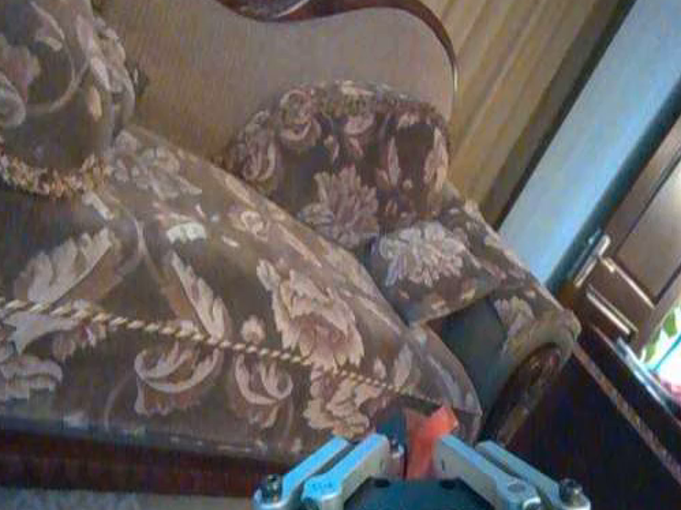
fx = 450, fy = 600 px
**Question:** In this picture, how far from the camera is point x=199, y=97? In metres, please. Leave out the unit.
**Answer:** 1.4

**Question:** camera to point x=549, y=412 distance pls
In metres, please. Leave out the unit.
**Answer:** 0.7

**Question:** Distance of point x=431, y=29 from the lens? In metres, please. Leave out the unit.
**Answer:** 1.8

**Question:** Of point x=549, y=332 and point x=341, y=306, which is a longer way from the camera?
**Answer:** point x=549, y=332

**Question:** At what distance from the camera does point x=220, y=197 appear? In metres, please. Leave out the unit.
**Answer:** 1.1

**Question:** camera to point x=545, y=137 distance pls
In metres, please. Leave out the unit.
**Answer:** 2.9

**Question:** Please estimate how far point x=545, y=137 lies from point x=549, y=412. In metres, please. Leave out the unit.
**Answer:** 2.5

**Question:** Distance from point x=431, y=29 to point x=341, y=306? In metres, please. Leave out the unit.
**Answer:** 1.2

